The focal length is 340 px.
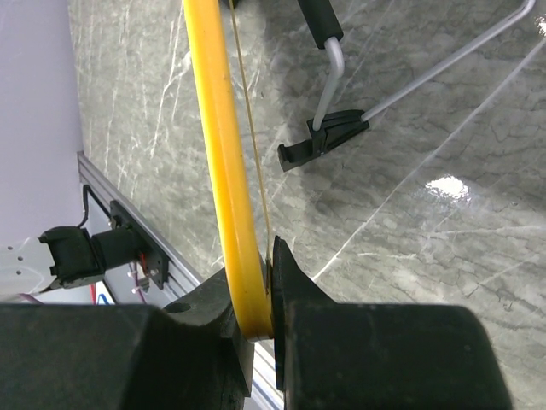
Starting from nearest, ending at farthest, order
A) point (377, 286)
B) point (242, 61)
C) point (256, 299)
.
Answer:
point (256, 299) → point (377, 286) → point (242, 61)

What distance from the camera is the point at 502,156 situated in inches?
6.84

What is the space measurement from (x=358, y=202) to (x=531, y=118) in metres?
0.113

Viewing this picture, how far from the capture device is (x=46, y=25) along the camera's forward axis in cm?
58.2

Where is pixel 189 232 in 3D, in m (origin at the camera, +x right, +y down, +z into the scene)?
(-0.118, 0.038, 0.441)

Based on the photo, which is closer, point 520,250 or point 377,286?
point 520,250

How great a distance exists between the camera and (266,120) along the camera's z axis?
291 mm

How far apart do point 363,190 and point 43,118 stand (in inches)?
26.70

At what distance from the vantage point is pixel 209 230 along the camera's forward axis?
405 mm

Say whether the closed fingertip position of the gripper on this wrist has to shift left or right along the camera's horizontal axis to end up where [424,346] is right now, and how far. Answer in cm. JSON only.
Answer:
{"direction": "right", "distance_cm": 1.9}

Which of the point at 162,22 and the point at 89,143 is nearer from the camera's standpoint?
the point at 162,22

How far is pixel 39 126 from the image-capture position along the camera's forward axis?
2.132 ft

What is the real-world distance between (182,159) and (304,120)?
204mm

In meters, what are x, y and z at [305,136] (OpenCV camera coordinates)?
(0.021, -0.053, 0.265)

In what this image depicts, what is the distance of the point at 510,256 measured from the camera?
7.16 inches

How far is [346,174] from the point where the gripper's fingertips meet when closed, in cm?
11.8

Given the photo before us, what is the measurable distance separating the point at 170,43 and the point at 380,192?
0.294 meters

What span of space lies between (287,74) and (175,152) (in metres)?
0.212

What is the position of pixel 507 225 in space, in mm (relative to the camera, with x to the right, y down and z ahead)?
(123, 12, 180)

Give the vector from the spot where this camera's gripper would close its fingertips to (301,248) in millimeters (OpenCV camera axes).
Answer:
(25, 22, 149)

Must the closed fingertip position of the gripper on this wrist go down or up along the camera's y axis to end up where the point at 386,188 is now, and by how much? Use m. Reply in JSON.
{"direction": "up", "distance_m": 0.029}

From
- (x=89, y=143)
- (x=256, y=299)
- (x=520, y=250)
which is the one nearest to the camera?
(x=256, y=299)

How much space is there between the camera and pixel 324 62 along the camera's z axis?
9.33 inches

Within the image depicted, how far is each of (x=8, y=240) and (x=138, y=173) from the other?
1.419ft

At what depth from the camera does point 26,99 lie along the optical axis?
613 mm

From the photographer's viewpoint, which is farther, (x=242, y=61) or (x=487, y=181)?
(x=242, y=61)

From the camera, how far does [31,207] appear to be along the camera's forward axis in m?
0.716
